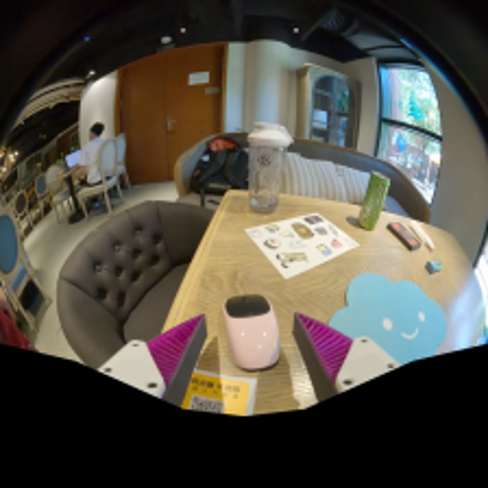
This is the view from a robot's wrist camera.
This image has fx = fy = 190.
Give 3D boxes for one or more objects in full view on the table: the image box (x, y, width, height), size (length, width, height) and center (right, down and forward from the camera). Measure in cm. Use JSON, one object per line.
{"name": "pink computer mouse", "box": [222, 294, 59, 76], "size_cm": [9.3, 5.7, 3.2], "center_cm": [0.9, 10.4, 20.9]}

